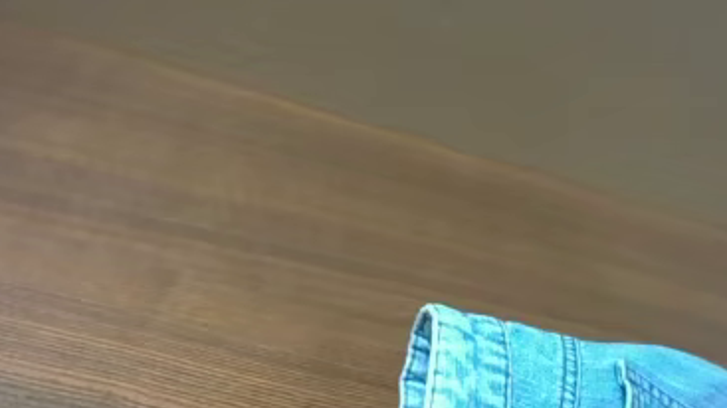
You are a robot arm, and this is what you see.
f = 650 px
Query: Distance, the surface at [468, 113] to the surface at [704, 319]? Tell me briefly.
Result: Looks like 265 mm.
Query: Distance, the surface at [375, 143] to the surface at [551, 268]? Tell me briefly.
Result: Looks like 192 mm.
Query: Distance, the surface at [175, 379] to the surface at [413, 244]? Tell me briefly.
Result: Looks like 203 mm.
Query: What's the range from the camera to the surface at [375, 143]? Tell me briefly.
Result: Around 572 mm.
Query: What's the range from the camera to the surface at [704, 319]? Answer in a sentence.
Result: I'd estimate 467 mm.
